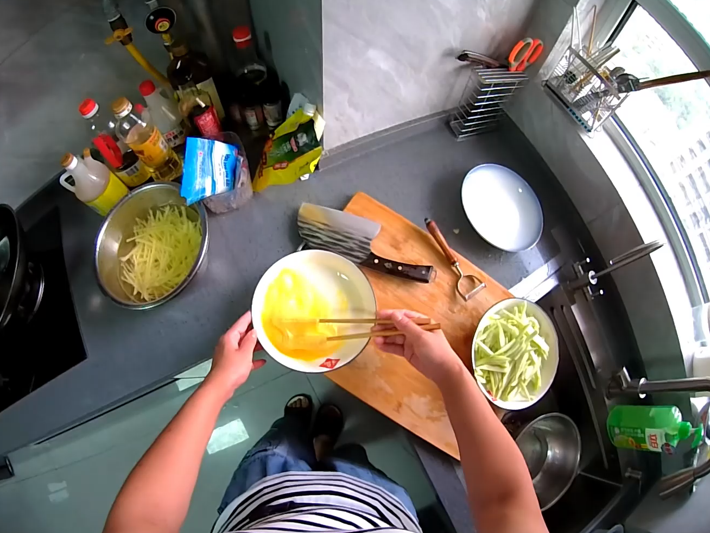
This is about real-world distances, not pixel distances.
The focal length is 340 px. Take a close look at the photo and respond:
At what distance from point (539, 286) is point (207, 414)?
26.83 inches

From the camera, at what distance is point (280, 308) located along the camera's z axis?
0.54m

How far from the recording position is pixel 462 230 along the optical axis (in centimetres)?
66.9

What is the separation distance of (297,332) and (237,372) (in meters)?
0.13

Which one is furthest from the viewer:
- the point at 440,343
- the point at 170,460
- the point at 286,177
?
the point at 286,177

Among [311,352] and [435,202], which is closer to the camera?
[311,352]

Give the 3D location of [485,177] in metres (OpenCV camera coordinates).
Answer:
(0.280, -0.190, 0.655)

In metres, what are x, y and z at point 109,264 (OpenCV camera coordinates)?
(-0.459, -0.012, 0.508)

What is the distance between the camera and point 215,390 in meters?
0.40

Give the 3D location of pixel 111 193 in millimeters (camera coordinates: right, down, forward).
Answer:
(-480, -158, 532)

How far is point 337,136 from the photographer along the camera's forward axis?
631mm

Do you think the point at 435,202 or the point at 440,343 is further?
the point at 435,202

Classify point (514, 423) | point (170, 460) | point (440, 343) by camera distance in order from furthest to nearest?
point (514, 423)
point (440, 343)
point (170, 460)

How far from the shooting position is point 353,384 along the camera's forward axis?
54.7 centimetres

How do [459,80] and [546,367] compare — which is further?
[459,80]

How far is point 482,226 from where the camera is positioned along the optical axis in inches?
25.50

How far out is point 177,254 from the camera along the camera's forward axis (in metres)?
0.56

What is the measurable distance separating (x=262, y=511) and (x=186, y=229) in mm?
500

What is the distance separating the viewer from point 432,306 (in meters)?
0.60

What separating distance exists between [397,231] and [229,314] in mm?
349

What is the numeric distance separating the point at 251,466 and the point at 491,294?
22.19 inches

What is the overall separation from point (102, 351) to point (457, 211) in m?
0.79

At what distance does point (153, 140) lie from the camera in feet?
1.66
